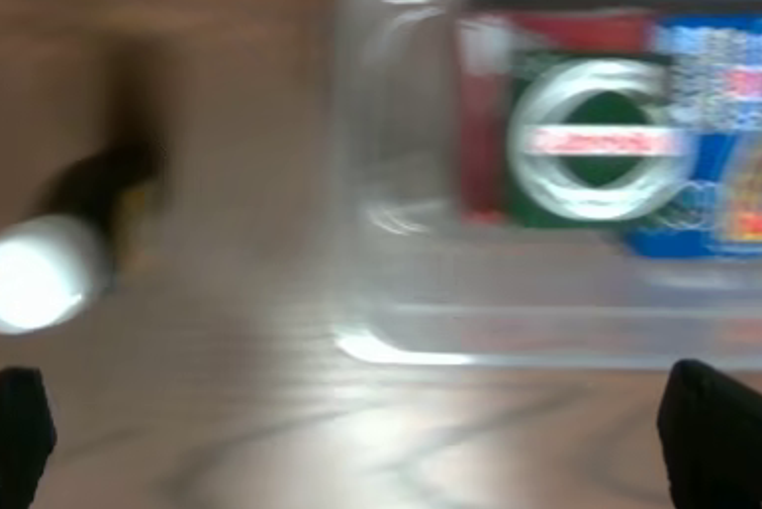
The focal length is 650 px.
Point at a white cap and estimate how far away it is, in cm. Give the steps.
Position in the image: (32, 276)
Edges: (15, 227), (49, 326)
Size in pixels = √((49 − 15)² + (326 − 227)²) = 105 px
Actual size ≈ 3.1 cm
Depth = focal length × actual size ÷ size in pixels = 650 × 3.1 ÷ 105 = 19.2 cm
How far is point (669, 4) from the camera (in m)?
0.283
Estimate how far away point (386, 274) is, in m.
0.303
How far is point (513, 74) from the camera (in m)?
0.227
